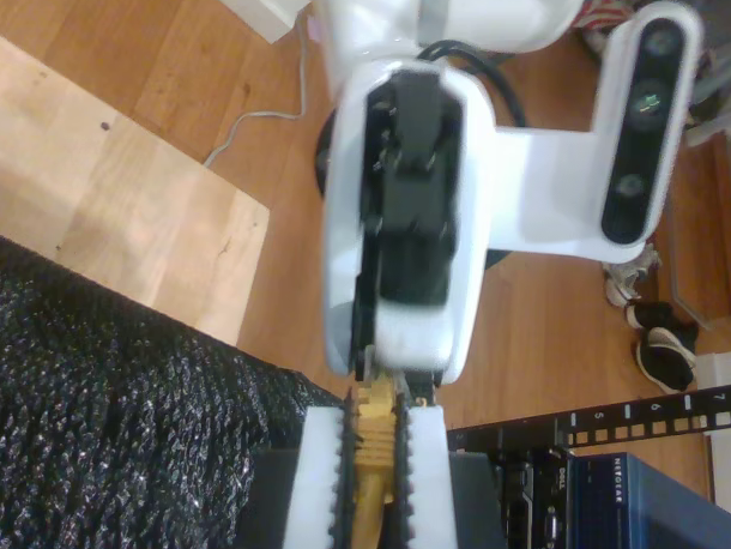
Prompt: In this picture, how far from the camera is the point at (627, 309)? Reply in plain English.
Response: From the lens, the point at (627, 309) is about 2828 mm away.

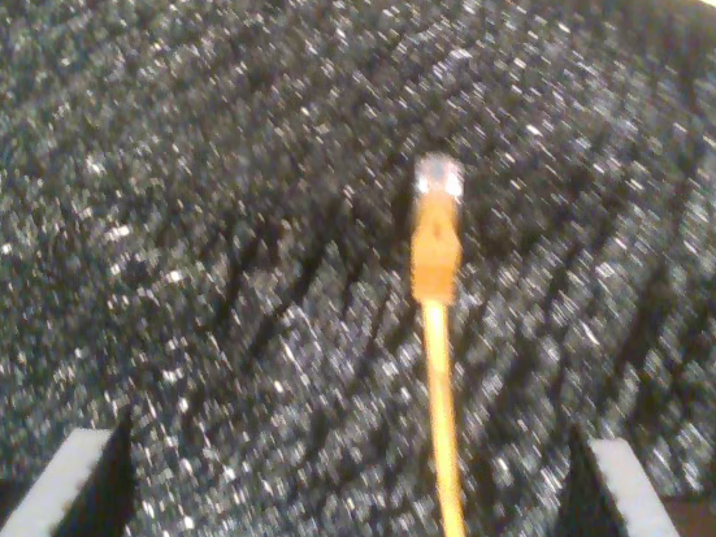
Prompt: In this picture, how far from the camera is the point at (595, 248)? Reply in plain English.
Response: From the lens, the point at (595, 248) is about 224 mm away.

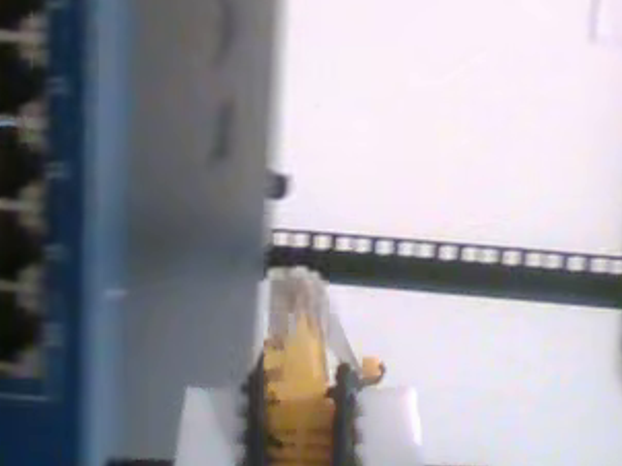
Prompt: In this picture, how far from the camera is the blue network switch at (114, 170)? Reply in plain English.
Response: From the lens, the blue network switch at (114, 170) is about 221 mm away.

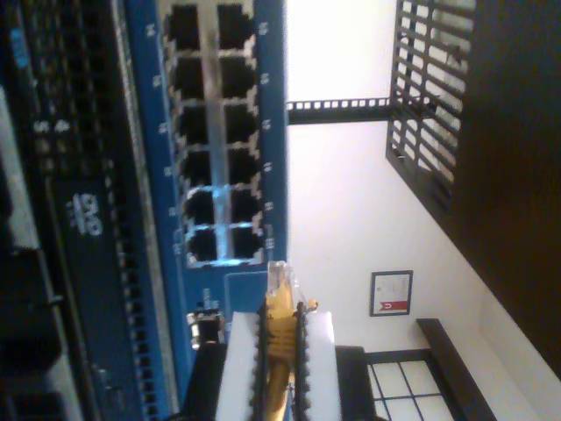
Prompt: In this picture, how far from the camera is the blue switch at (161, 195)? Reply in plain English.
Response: From the lens, the blue switch at (161, 195) is about 173 mm away.

